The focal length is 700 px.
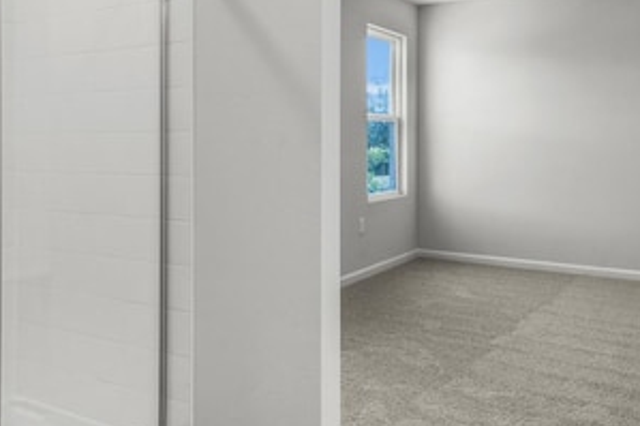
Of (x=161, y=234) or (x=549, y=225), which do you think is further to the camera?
(x=549, y=225)

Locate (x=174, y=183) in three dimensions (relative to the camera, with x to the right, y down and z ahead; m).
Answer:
(-0.50, -0.10, 2.36)

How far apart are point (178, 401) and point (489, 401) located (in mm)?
1519

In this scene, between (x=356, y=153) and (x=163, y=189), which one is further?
(x=356, y=153)

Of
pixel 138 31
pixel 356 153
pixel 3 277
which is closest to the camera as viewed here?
pixel 3 277

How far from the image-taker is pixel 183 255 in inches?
93.3

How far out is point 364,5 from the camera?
229 inches

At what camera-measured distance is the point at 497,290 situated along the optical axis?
18.5 feet

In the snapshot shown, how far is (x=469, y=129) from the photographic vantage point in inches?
265

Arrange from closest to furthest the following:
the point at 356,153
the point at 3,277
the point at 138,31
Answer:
the point at 3,277
the point at 138,31
the point at 356,153

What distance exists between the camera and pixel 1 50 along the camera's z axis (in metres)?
1.84

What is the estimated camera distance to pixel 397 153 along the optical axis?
21.9 ft

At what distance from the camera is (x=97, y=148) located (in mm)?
2239

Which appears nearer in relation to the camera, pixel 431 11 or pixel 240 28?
pixel 240 28

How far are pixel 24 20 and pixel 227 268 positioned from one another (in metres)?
1.00

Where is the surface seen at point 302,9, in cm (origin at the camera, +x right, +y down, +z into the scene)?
(-5, -61, 207)

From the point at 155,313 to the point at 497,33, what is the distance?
502 cm

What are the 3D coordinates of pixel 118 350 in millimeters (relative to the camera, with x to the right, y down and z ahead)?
(-689, 463, 2363)

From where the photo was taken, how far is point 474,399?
10.9 ft

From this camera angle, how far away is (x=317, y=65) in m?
2.06

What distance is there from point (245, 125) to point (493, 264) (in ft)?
16.1

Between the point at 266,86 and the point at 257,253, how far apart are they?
0.52 metres

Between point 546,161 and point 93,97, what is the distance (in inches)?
198
